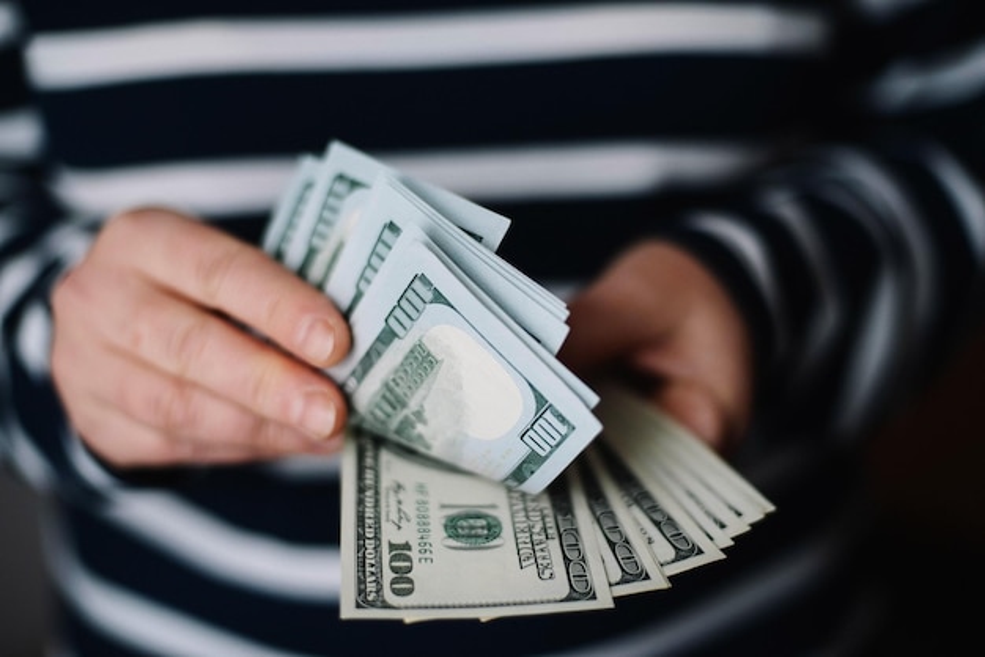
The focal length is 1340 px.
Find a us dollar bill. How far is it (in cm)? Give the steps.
Position in the image: (460, 541)
Opposite edges: (343, 516), (601, 572)
Size in the image = sqrt((601 - 343)^2 + (572 - 516)^2) = 264 px
True size: about 7.0 cm
Depth = focal length * true size / size in the image = 1340 * 7.0 / 264 = 35.5 cm
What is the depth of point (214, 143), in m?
0.461
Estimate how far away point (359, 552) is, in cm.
34.6
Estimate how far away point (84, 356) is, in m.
0.396
